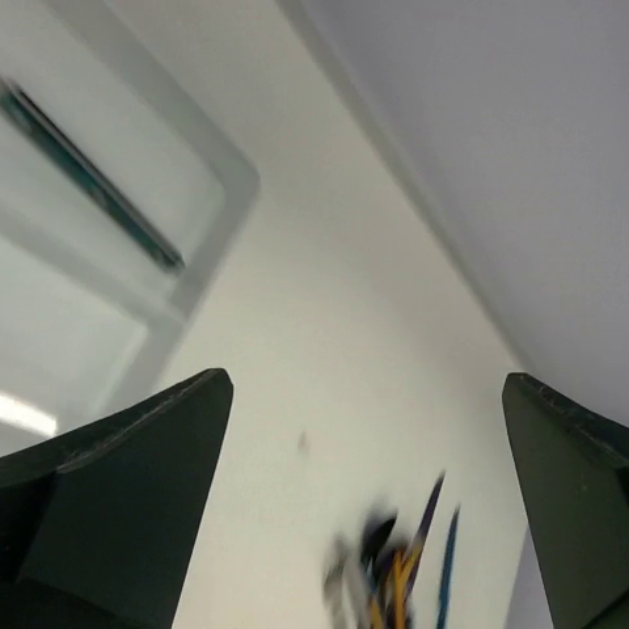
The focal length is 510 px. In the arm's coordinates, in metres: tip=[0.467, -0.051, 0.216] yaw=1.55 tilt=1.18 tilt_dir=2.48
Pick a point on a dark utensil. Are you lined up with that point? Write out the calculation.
Dark utensil: at (91, 177)
Going straight down, the gripper lands at: (71, 345)
Gap right in the picture ≈ 0.009 m
Gap up in the picture ≈ 0.085 m
Picture right, in the arm's axes = (cos(yaw), sin(yaw)) = (cos(1.55), sin(1.55)) = (0.021, 1.000)
Picture up, in the arm's axes = (-sin(yaw), cos(yaw)) = (-1.000, 0.021)
Move = gap right × picture right + gap up × picture up = 0.009 × (0.021, 1.000) + 0.085 × (-1.000, 0.021) = (-0.085, 0.011) m
New position = tip + move = (0.467, -0.051) + (-0.085, 0.011) = (0.382, -0.040) m
Distance to move = √((-0.085)² + 0.011²) = 0.086 m
Lined up (within 0.02 m)? 0.086 ≥ 0.02, so no
